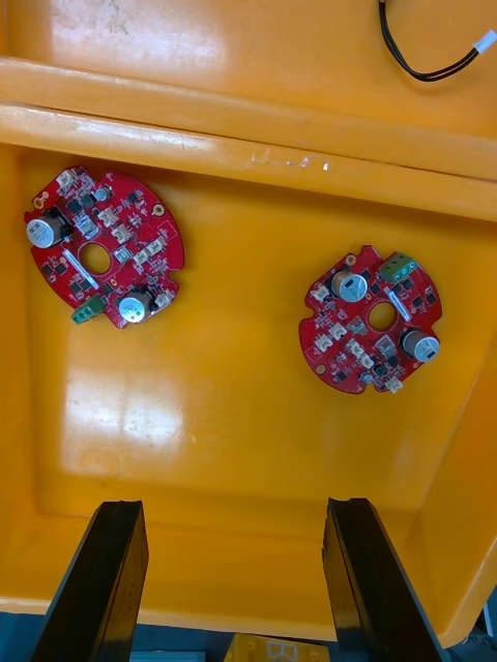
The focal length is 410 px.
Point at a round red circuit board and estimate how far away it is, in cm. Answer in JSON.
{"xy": [342, 345], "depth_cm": 25.0}
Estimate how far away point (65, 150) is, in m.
0.163
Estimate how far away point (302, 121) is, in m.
0.159
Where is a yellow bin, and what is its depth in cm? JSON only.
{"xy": [266, 150], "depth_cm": 16.2}
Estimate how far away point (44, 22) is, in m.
0.200
